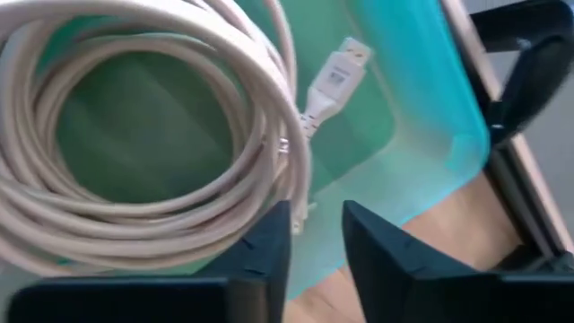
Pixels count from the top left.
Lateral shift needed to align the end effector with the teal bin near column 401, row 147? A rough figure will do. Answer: Right: 6 centimetres
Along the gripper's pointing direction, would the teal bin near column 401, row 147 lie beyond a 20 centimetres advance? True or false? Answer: False
